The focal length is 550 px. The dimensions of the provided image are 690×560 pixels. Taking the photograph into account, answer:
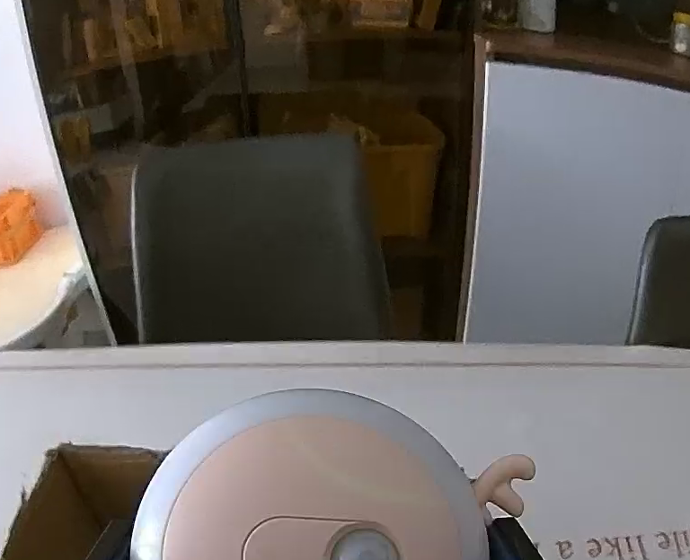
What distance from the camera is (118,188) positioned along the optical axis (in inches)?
45.52

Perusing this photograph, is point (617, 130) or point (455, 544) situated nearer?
point (455, 544)

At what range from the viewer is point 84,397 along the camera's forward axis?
53.3 centimetres

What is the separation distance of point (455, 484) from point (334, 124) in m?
1.06

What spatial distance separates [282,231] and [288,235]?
1.1cm

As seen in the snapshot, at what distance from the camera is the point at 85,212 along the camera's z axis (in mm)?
1154

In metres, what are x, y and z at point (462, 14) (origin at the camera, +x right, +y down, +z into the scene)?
(0.214, -0.492, 0.915)

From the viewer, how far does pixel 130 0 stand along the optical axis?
0.95 meters

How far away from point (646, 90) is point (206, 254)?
0.80 meters

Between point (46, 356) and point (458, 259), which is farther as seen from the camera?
point (458, 259)

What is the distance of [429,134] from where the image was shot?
3.635ft

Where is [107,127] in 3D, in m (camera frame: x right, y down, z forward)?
(-0.495, -0.344, 1.080)

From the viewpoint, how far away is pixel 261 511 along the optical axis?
90 millimetres

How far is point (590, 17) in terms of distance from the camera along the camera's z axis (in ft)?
3.53

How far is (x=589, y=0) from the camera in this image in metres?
1.05

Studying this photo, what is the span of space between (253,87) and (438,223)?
1.599 ft

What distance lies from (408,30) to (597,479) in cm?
84.3

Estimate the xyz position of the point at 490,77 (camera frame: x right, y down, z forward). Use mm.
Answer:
(240, -343, 857)

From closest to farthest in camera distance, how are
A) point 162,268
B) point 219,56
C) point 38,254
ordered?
point 162,268
point 219,56
point 38,254

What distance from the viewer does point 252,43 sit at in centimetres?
98.9

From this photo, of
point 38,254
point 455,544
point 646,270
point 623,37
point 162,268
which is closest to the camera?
point 455,544

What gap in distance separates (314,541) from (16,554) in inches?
9.11
